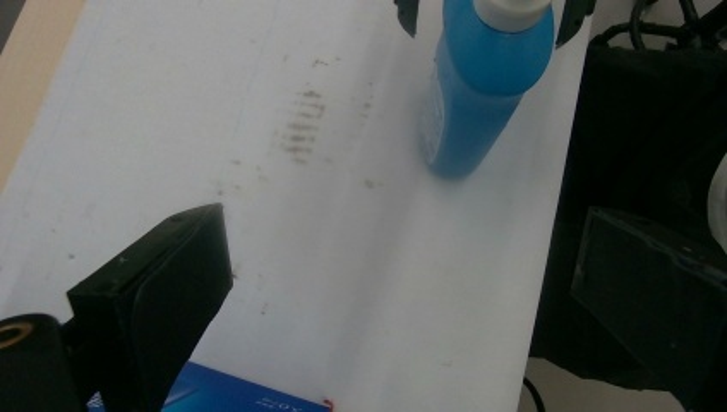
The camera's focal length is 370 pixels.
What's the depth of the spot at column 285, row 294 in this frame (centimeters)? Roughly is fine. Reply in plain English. Depth: 32 cm.
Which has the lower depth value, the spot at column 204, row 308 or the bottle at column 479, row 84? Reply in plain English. The spot at column 204, row 308 is closer to the camera.
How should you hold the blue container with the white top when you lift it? Upright, with a gentle grip
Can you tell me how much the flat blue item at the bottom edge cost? No, I can't tell its price from the photo.
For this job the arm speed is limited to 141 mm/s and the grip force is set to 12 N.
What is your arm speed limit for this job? My arm speed limit is 141 mm/s.
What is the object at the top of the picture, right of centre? A blue bottle
